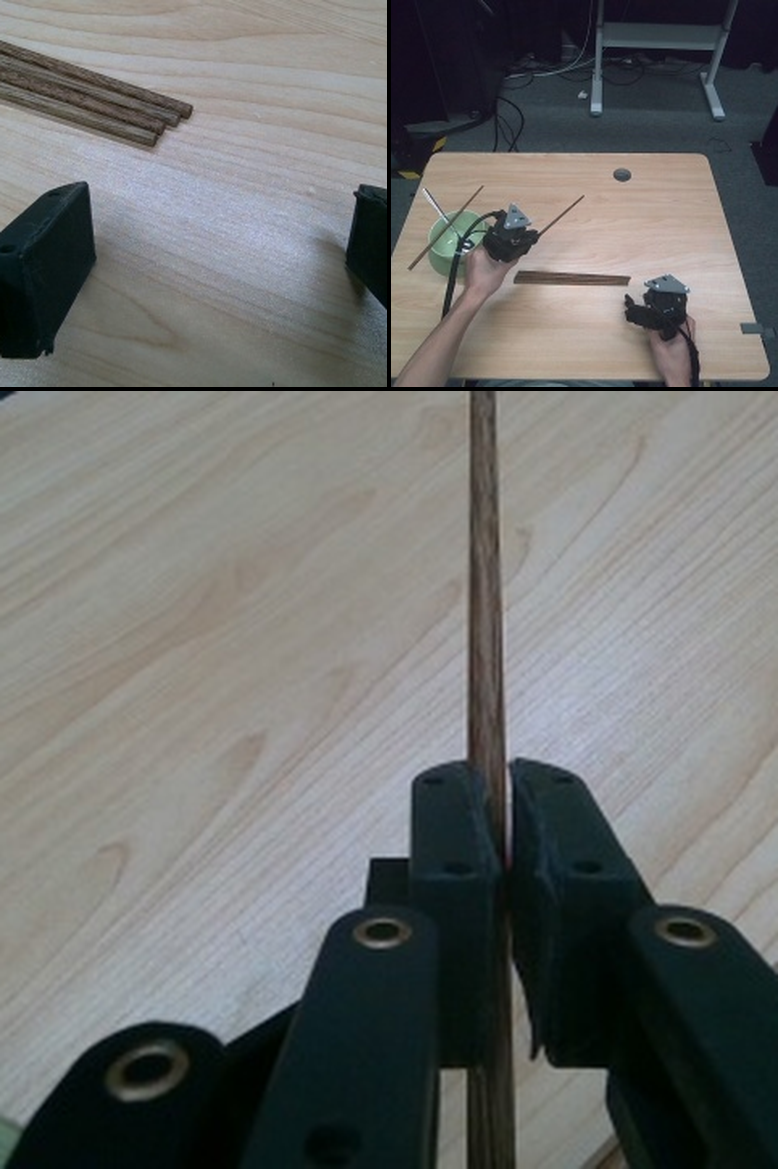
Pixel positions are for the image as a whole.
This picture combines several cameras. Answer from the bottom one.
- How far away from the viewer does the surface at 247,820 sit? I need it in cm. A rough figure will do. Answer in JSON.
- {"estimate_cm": 20}
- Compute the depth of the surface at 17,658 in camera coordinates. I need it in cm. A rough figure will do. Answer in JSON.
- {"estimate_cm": 25}
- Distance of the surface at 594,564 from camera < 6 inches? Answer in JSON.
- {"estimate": false}
